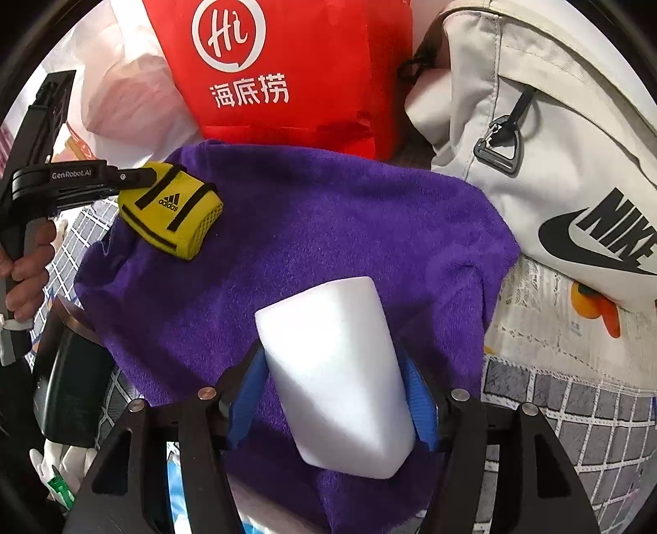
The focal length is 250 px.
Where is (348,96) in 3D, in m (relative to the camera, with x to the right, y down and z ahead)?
(0.011, -0.128, 0.143)

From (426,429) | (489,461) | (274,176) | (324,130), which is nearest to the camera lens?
(426,429)

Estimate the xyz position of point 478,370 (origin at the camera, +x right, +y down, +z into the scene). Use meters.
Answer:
(0.071, 0.044, 0.103)

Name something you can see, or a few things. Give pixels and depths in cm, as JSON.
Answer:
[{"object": "red bag", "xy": [296, 74], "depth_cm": 13.7}, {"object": "towel", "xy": [329, 230], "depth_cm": 18.2}, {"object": "backpack", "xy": [534, 164], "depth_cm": 10.7}, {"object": "pouch", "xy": [173, 214], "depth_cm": 17.3}, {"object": "white sponge block", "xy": [337, 370], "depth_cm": 8.9}]

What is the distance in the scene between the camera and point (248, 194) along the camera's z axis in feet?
0.703

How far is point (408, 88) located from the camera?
0.544 ft

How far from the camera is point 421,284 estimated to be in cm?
14.4

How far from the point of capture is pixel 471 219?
139 mm

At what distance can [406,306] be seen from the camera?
0.143 m

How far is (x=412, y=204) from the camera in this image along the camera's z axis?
166mm

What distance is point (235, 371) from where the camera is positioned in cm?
8.4

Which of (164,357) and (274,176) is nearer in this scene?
(164,357)

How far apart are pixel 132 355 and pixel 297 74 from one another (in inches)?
9.27

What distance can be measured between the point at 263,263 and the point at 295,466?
13.4 centimetres

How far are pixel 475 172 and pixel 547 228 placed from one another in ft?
0.213

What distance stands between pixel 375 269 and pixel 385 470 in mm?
117

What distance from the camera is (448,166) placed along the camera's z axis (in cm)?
15.8

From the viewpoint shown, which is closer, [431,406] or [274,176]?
[431,406]
